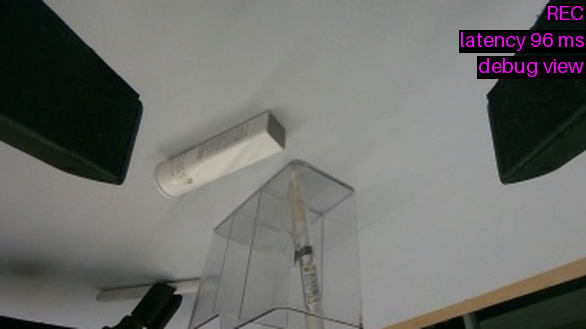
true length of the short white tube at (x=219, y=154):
9.2 centimetres
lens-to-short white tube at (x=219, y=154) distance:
21.8 centimetres
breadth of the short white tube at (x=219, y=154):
2.3 centimetres
